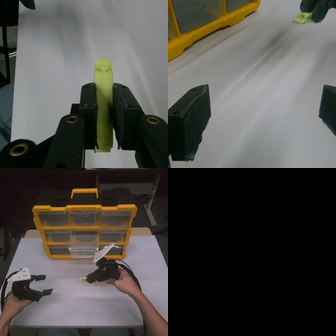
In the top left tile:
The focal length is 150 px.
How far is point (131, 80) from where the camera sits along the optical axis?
214 millimetres

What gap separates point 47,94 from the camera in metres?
0.237

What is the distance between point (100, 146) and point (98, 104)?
2.3 centimetres

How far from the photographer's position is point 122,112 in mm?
72

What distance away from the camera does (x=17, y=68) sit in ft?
0.906

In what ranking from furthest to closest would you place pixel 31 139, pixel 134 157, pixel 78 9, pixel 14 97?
pixel 78 9, pixel 14 97, pixel 31 139, pixel 134 157

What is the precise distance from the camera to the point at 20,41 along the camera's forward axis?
1.011 ft

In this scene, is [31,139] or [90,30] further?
[90,30]

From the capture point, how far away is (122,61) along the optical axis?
0.233 metres

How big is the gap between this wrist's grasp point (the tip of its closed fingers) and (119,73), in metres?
0.122

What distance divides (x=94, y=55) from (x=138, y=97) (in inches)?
3.85

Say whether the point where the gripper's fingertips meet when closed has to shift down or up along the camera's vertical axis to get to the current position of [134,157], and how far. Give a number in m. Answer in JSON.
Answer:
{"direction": "down", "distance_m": 0.077}

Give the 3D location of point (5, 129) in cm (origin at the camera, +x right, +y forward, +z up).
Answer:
(-16.6, 32.7, -9.7)

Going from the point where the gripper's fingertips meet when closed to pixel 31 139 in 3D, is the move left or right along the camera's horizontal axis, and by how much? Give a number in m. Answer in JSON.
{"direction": "left", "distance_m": 0.083}

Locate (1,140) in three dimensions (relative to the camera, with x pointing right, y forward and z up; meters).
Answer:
(-0.167, 0.311, -0.114)

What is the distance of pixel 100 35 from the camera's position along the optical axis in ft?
0.875

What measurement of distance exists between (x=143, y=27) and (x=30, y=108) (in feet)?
0.739

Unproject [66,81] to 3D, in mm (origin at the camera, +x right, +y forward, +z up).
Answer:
(-28, 240, 4)

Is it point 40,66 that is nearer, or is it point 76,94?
point 76,94

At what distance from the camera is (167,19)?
0.822ft

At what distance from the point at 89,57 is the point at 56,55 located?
62 mm

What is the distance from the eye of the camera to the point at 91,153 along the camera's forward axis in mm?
183

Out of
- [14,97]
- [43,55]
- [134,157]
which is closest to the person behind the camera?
[134,157]

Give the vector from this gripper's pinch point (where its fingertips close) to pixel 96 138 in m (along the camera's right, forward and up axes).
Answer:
(-0.005, -0.029, -0.023)

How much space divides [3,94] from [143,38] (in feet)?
1.084

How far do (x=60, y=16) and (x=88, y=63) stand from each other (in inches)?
5.46

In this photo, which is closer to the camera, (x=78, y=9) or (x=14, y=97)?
(x=14, y=97)
